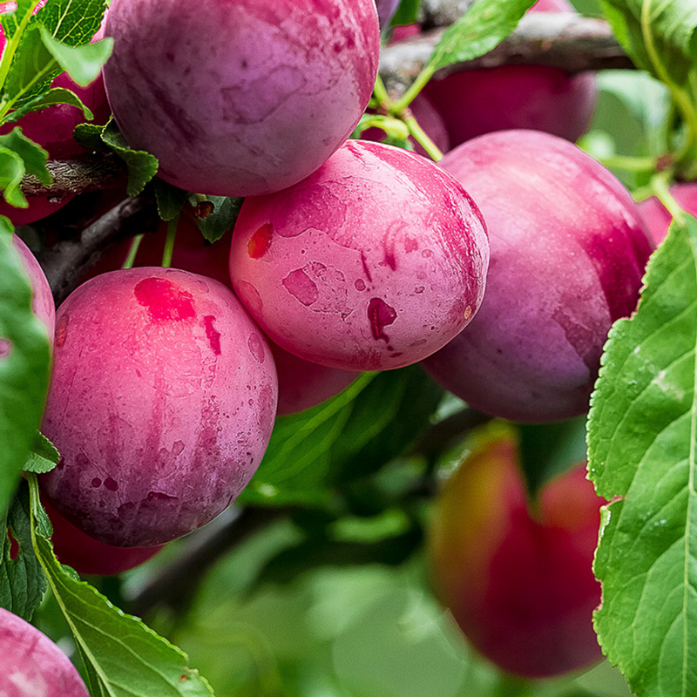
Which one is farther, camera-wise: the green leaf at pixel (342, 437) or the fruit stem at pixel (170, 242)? The green leaf is the more distant one.
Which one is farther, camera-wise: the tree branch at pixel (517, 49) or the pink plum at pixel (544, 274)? The tree branch is the more distant one.
